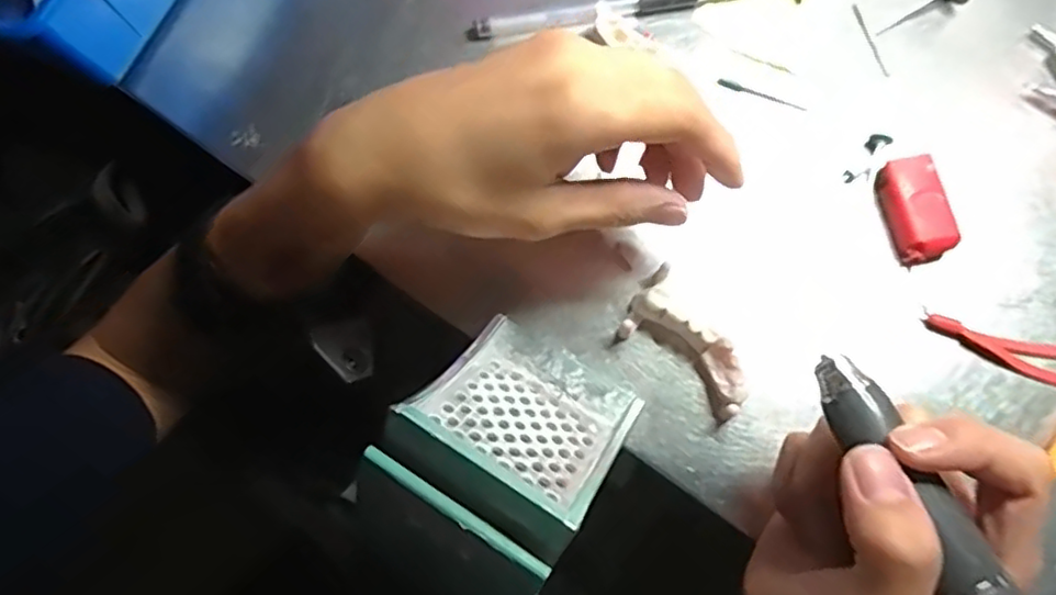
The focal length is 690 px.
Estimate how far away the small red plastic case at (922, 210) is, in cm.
30.0
